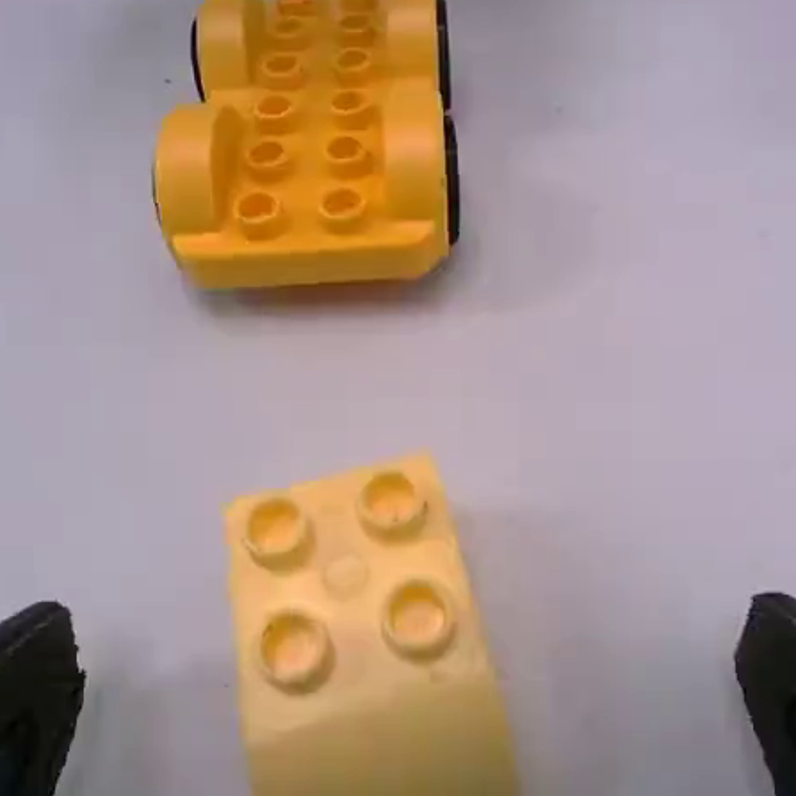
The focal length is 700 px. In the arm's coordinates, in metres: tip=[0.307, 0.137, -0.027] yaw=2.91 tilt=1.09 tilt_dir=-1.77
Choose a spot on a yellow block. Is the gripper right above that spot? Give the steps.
Yellow block: pixel (371, 698)
Spot straight below the gripper: (411, 638)
Gap right in the picture: about -0.004 m
Gap up in the picture: about -0.009 m
Picture right, in the arm's axes = (cos(yaw), sin(yaw)) = (cos(2.91), sin(2.91)) = (-0.973, 0.230)
Picture up, in the arm's axes = (-sin(yaw), cos(yaw)) = (-0.230, -0.973)
Move = gap right * picture right + gap up * picture up = -0.004 * (-0.973, 0.230) + (-0.009) * (-0.230, -0.973) = (0.006, 0.008) m
Target = tip + move = (0.307, 0.137) + (0.006, 0.008) = (0.313, 0.145) m
Distance to move = sqrt(0.006^2 + 0.008^2) = 0.010 m
Lined up (within 0.02 m)? 0.010 < 0.02, so yes
